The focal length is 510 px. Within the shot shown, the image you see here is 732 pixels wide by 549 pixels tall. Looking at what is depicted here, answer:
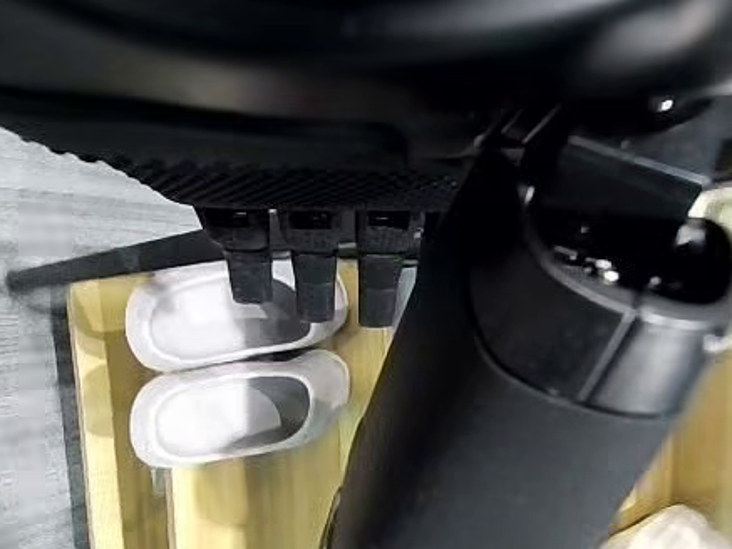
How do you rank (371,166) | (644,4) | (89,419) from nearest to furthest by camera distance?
(644,4) < (371,166) < (89,419)

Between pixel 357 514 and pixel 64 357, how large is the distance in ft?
2.26

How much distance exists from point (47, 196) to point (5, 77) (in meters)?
0.69

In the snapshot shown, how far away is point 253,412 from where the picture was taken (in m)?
0.42

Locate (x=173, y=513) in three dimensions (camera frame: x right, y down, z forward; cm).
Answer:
(-15.7, 19.5, 40.2)

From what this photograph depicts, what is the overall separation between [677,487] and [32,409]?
67.7 cm

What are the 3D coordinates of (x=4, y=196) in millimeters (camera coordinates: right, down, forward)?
(-426, -91, 602)

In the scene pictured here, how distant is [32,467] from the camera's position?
607 millimetres

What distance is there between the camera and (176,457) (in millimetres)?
380

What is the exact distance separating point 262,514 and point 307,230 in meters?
0.42

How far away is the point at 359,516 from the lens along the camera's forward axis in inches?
2.66

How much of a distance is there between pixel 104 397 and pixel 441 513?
2.011ft

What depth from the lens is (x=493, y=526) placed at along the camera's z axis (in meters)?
0.06

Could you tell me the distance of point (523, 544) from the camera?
0.06 metres

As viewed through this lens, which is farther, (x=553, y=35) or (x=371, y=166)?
(x=371, y=166)

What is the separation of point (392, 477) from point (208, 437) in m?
0.37

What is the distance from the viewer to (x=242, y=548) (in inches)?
17.75

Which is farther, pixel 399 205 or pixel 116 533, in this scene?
pixel 116 533

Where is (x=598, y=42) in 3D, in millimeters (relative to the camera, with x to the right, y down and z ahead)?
(20, -20, 45)

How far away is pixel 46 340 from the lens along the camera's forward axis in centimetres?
62.5

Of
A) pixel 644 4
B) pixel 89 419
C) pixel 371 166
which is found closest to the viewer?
pixel 644 4

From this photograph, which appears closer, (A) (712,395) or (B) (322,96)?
(B) (322,96)

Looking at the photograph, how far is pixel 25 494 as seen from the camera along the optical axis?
0.60m
